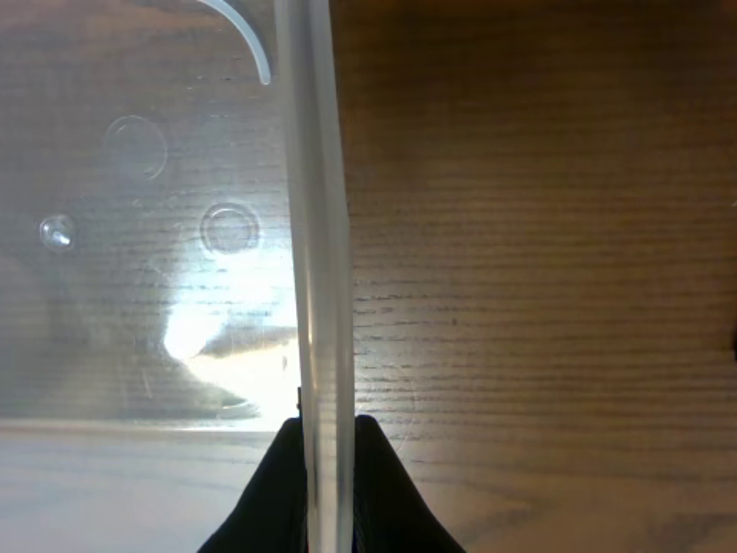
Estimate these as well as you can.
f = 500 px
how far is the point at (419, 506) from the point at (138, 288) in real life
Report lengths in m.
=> approx. 0.14m
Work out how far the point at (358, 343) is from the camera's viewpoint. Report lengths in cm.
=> approx. 18cm
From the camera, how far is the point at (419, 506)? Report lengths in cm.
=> approx. 7cm
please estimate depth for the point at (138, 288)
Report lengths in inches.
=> approx. 7in
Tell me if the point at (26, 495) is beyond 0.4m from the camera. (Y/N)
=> N
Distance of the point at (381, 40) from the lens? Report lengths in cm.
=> approx. 15cm
